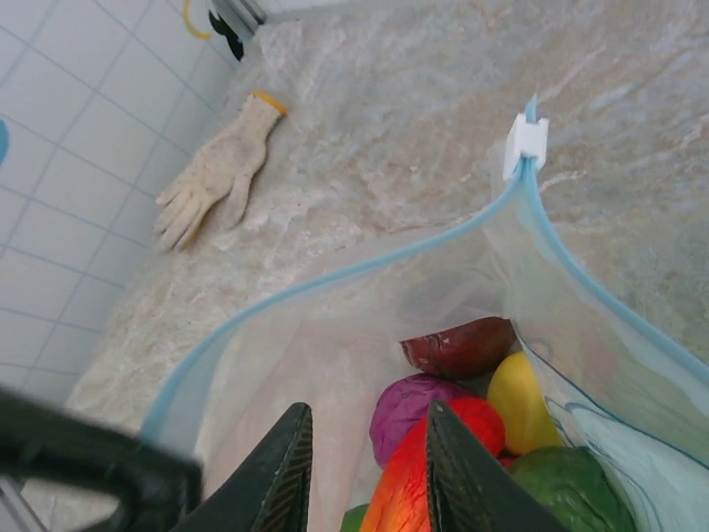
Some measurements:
**Point [417, 180] and point [193, 191]: which one is nearer to the camera?**
Point [417, 180].

**Less than 30 cm from the camera: is that where point [353, 246] is?**
No.

**Distance of the white fabric glove near [216, 177] from the lens (cm)? No need to be exact.**
55 cm.

**Calculate the distance from point [193, 191] to the white fabric glove near [216, 177]. Use cm. No need to be exact.**
4 cm.

**between point [182, 334] and point [180, 420] which is further from camera**
Point [182, 334].

**Looking at this photo, what's the depth of point [136, 21] (cm)? No need to be exact.**
57 cm.

**how far away is point [353, 238] from the camera in this shot
Use cm. No need to be exact.**
42 cm.

**distance from point [136, 21] to point [353, 238] (cm)? No need to be exact.**
44 cm.

